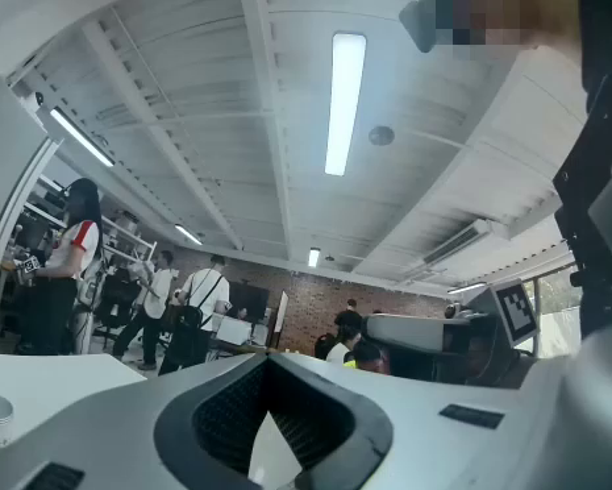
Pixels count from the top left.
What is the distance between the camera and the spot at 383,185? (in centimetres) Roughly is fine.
The camera is 249 centimetres from the spot at 383,185.
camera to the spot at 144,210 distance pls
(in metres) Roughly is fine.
3.59 metres.
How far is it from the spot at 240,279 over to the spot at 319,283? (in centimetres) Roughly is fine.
About 217 centimetres apart.
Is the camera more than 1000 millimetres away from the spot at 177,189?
Yep.
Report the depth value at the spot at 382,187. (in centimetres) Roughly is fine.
Maybe 254 centimetres.
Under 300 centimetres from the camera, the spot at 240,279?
Nope.
